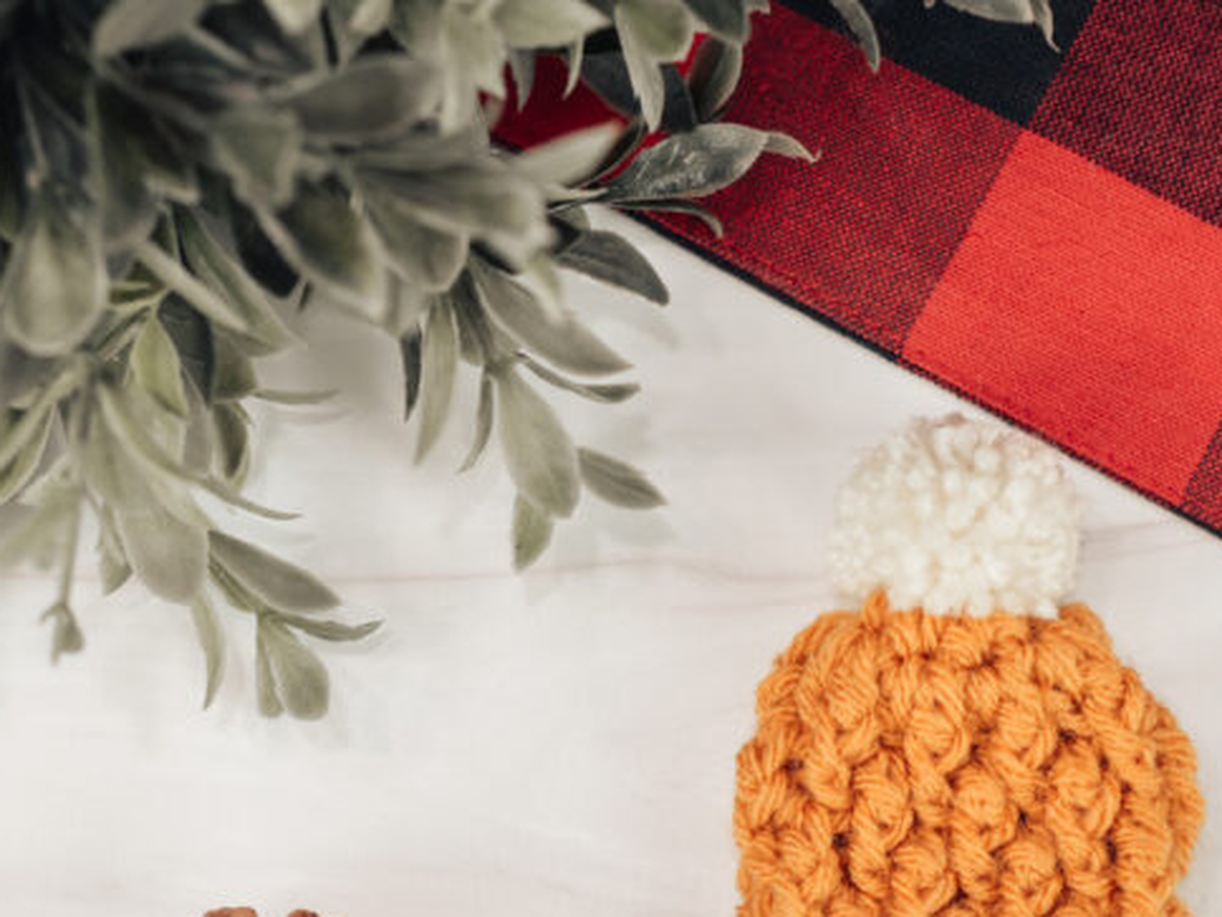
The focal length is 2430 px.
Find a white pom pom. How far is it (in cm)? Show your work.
Position in the image: (960, 524)
Edges: (836, 521), (1076, 526)
Size in the image = √((1076 − 836)² + (526 − 521)²) = 240 px
Real size ≈ 3.2 cm
Distance from the camera = focal length × real size / size in the image = 2430 × 3.2 / 240 = 32.4 cm
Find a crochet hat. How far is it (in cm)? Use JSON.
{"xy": [965, 827], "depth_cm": 32.4}
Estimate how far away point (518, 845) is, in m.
0.350
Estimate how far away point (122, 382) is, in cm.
27.2
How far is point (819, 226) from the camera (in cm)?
35.7
